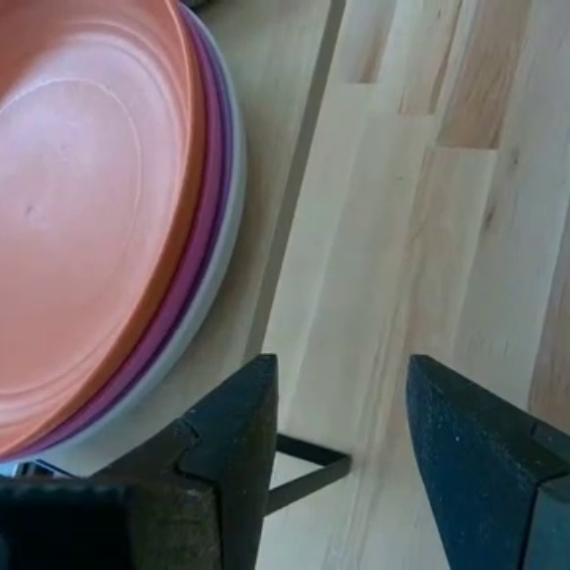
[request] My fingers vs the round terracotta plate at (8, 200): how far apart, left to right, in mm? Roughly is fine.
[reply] For the round terracotta plate at (8, 200): 133 millimeters to the left.
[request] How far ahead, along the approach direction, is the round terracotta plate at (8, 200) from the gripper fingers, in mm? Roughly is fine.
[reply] About 116 millimeters.
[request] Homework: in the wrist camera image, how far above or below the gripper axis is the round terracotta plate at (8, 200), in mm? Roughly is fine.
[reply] I'd say 18 millimeters up.
